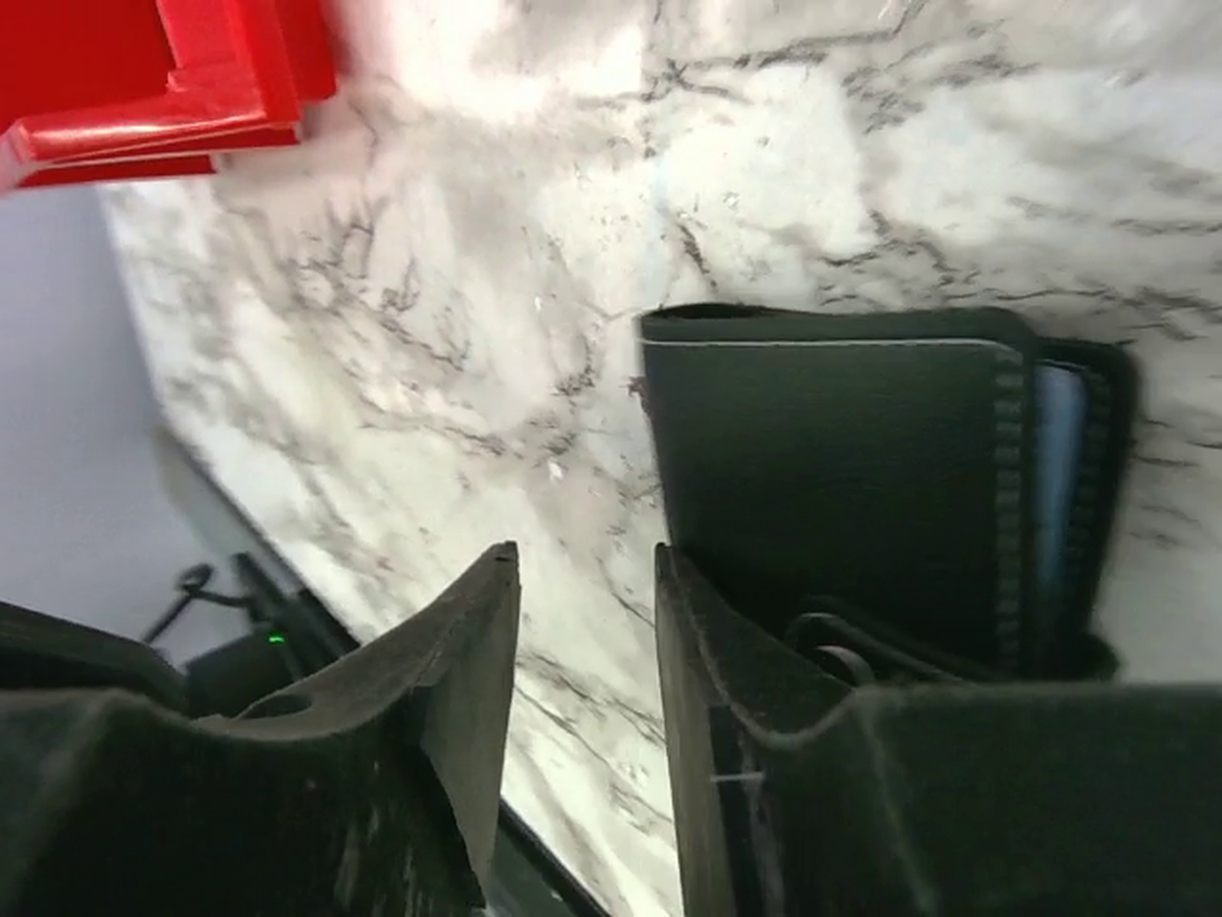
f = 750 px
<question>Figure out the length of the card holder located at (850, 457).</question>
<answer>68 millimetres</answer>
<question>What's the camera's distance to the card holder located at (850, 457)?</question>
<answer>104 millimetres</answer>
